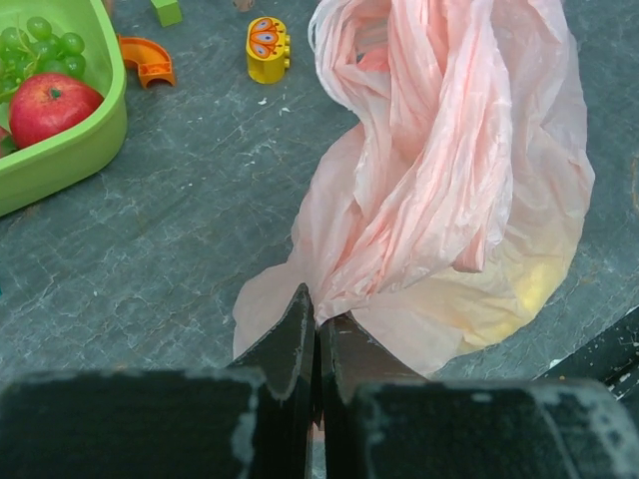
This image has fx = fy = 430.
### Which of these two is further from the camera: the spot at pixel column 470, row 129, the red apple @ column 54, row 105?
The red apple @ column 54, row 105 sits farther back.

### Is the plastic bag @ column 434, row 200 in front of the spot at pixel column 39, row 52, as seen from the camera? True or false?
True

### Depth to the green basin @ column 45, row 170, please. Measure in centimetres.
It's about 32.6 centimetres away.

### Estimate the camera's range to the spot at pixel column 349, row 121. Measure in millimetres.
Somewhere near 437 millimetres.

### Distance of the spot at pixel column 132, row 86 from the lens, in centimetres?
Roughly 44.0 centimetres.

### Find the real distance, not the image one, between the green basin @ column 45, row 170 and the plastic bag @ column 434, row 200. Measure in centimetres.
Close to 32.0 centimetres.

